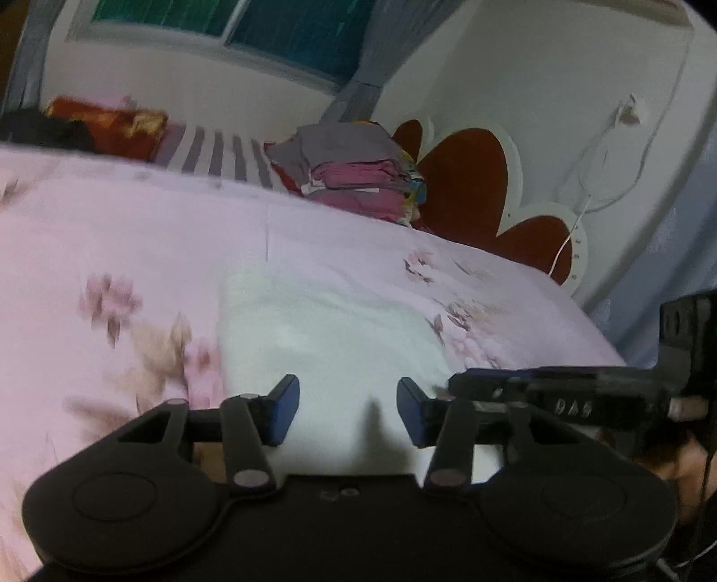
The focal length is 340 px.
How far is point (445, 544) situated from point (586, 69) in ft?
5.303

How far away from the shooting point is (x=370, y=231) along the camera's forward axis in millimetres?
492

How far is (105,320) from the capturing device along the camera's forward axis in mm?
180

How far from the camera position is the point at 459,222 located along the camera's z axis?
134.9cm

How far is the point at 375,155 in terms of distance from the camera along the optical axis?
1312mm

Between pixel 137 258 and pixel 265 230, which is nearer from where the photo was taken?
pixel 137 258

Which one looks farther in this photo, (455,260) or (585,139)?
(585,139)

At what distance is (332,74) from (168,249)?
5.743 ft

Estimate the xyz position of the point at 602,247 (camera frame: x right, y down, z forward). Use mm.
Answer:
(850, -195, 875)

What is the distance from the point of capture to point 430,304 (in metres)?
0.415

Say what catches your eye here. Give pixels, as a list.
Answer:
- white cloth [323,340]

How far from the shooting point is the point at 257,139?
1584 millimetres

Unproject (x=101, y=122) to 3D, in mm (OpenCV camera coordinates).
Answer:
(-859, -627, 768)

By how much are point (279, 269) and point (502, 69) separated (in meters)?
1.680

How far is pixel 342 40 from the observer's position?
1.387 meters

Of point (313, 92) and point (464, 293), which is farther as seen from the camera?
point (313, 92)

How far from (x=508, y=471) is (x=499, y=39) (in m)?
2.010

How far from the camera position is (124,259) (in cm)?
22.3
